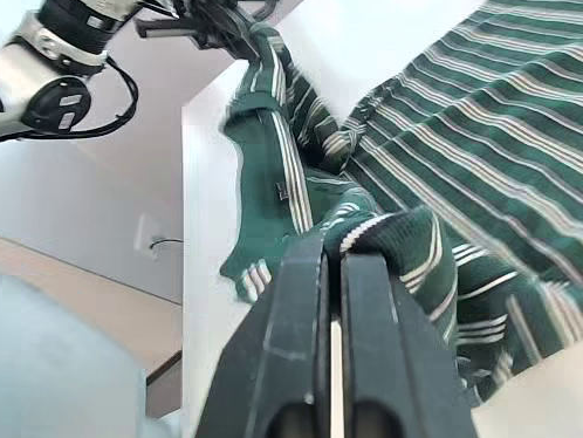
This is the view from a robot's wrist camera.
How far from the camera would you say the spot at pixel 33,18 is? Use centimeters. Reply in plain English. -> The depth of the spot at pixel 33,18 is 36.0cm.
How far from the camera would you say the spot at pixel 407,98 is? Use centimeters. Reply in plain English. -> The depth of the spot at pixel 407,98 is 34.8cm.
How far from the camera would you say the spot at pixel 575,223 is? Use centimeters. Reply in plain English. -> The depth of the spot at pixel 575,223 is 17.7cm.
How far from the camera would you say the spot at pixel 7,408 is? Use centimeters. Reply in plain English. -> The depth of the spot at pixel 7,408 is 21.2cm.
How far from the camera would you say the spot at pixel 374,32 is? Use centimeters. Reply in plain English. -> The depth of the spot at pixel 374,32 is 49.6cm.
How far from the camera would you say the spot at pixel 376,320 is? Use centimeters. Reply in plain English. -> The depth of the spot at pixel 376,320 is 6.2cm.
